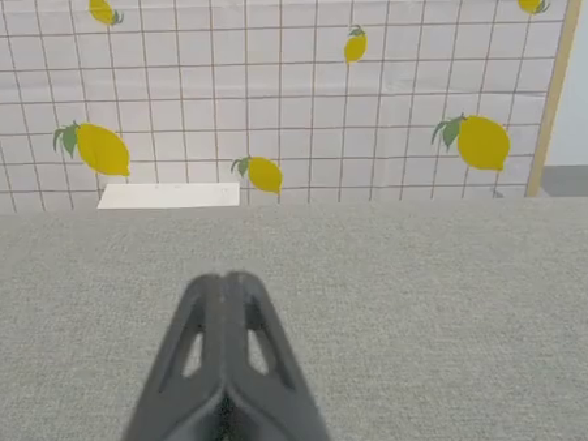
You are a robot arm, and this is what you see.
- Of the spot at 540,324 and the spot at 155,46, which is a longer way from the camera?
- The spot at 155,46.
- In this picture, how far from the camera is the spot at 312,15?
- 89.6 cm.
- Hey, which is nearer the camera, the spot at 134,333 or the spot at 243,152?
- The spot at 134,333.
- i need the depth for the spot at 11,292
- 38.1 cm.
- What's the z-distance of the spot at 433,343 from the camera?
- 34.4 cm.
